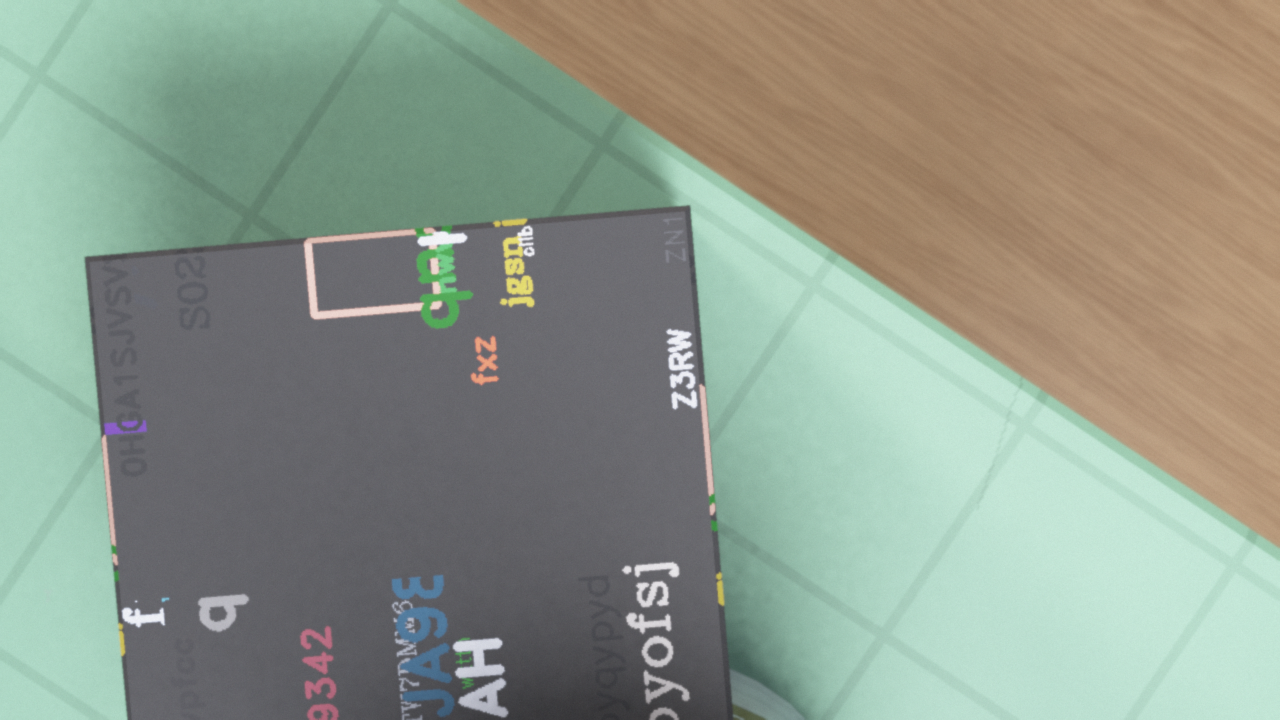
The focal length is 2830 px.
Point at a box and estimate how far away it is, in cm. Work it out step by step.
Pixel: (414, 474)
Endpoints: (108, 512), (711, 462)
Span in pixels = √((711 - 108)² + (512 - 462)²) = 605 px
Physical span ≈ 7.9 cm
Depth = focal length × physical span / span in pixels = 2830 × 7.9 / 605 = 37.0 cm
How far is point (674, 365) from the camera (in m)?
0.371
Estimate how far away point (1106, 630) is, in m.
0.490
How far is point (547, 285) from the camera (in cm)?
37.0
